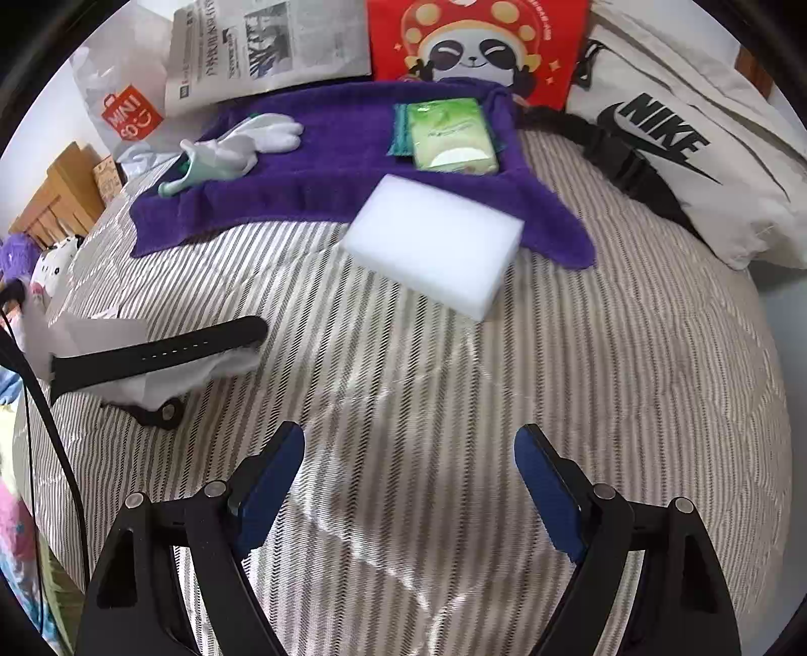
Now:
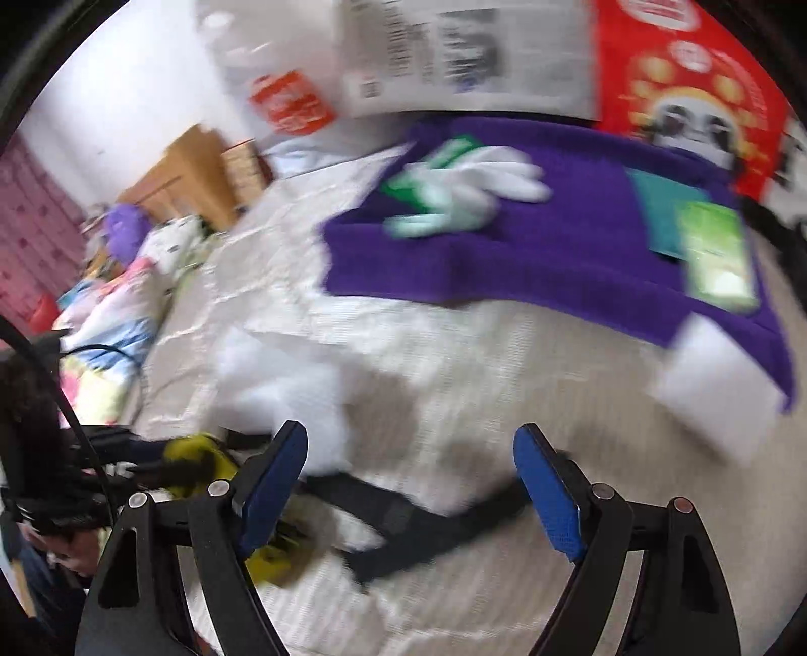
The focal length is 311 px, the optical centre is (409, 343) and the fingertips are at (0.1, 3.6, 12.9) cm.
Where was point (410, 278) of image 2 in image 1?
[176, 225]
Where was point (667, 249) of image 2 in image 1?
[402, 150]
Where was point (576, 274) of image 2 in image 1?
[298, 182]
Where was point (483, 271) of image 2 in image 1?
[221, 204]
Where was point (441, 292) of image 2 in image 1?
[193, 228]
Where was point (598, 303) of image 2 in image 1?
[316, 200]
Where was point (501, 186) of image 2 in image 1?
[261, 144]
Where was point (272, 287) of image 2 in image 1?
[108, 264]
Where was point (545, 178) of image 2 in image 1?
[304, 130]
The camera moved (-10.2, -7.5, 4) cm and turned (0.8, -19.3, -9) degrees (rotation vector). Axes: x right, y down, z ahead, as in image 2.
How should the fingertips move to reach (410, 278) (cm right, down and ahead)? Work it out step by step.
Same point in image 1: (176, 225)
Lens distortion: too large to triangulate
Depth ≈ 20.1 cm
Right of the camera = (x − centre x) × depth ÷ focal length = (410 − 409) × 20.1 ÷ 311 = 0.1 cm
Down from the camera = (y − centre y) × depth ÷ focal length = (278 − 343) × 20.1 ÷ 311 = -4.2 cm
From the fingertips = (right, down, depth) − fingertips = (0.1, -4.2, 20.1) − (0.1, 3.6, 12.9) = (0.0, -7.8, 7.2) cm
Between the fingers? no
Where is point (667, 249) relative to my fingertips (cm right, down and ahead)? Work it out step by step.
Same point in image 1: (402, 150)
Lens distortion: too large to triangulate
Depth ≈ 16.2 cm
Right of the camera ≈ 19.0 cm
Down from the camera ≈ -6.9 cm
From the fingertips = (right, down, depth) − fingertips = (19.0, -6.9, 16.2) − (0.1, 3.6, 12.9) = (18.9, -10.5, 3.3) cm
Between the fingers? no
